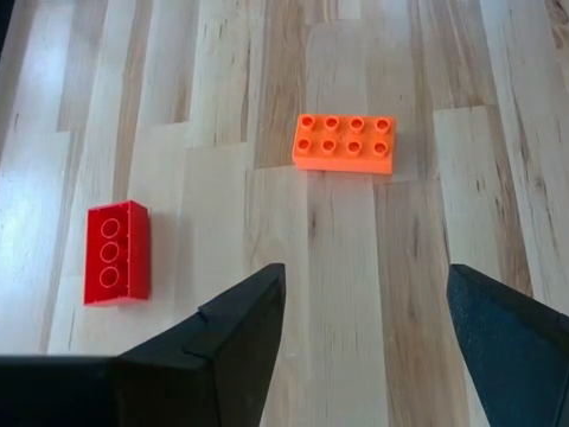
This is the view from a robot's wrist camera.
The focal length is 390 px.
After a left-right flip of the picture, where would the small orange rectangular plastic brick @ (341, 142) sit relative to the red block @ (117, 250): left or right?
left
When listing objects in order starting from the image's left edge, does the red block @ (117, 250) come before or after the gripper?
before
